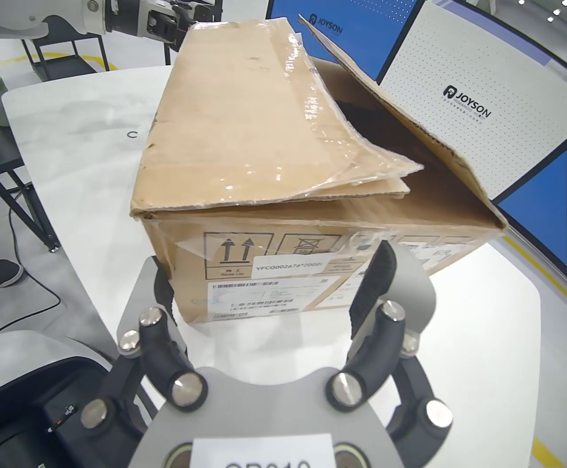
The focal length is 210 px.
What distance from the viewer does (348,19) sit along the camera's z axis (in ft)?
5.841

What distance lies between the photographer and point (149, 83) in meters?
0.468

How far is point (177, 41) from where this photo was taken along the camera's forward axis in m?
0.251

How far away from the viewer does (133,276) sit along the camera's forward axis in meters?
0.231

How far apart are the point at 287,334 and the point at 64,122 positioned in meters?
0.485

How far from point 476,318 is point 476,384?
9.6 cm

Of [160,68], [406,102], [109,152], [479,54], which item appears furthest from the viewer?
[406,102]

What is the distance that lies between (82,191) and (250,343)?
0.288 m

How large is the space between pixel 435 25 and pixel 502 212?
5.514ft

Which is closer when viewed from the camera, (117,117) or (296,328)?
(296,328)

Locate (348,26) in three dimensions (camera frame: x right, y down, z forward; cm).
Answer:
(68.4, -198.5, 181.2)

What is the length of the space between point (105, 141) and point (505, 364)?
0.685 meters

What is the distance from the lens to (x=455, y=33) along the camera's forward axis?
1.392 meters

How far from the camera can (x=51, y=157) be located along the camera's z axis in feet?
0.950

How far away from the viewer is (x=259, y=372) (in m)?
0.215

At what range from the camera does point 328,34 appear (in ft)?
6.400

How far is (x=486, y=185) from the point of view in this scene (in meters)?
1.782

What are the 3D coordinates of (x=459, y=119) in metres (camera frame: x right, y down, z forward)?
(1.567, -1.017, 1.673)

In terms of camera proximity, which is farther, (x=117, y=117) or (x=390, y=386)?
(x=117, y=117)

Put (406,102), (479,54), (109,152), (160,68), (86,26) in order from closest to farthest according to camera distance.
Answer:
1. (86,26)
2. (109,152)
3. (160,68)
4. (479,54)
5. (406,102)

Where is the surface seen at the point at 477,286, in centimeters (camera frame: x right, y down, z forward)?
(34.1, 7.8, 34.3)

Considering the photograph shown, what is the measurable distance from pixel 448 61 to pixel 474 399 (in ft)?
7.712

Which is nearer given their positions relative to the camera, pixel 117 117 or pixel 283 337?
pixel 283 337
